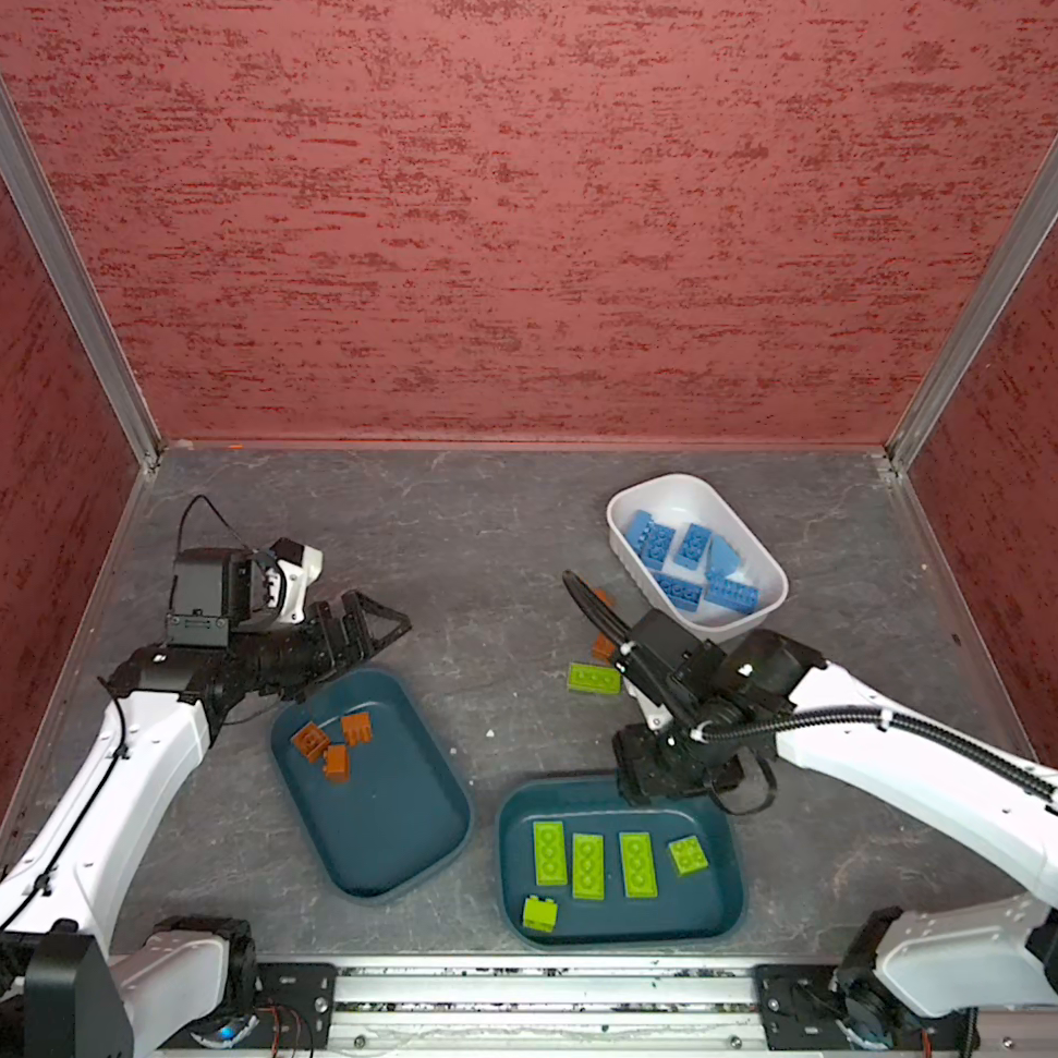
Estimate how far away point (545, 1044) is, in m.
0.741
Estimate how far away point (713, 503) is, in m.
1.114
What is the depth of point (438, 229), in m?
0.990
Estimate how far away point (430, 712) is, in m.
0.958
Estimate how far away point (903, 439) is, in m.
1.249
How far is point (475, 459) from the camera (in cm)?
124.3
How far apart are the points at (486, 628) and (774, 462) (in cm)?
54.7
